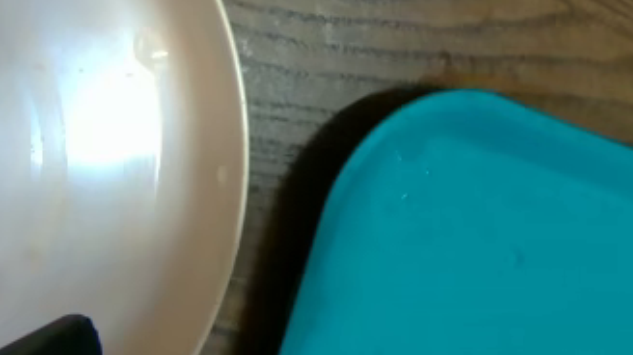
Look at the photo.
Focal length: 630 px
- far object point (242,284) vs point (523,53): point (523,53)
- point (309,338) distance from lens (mm): 191
- point (564,203) camera distance (mm): 225
- camera depth of point (417,251) (mm): 202
- point (352,159) depth value (mm): 172
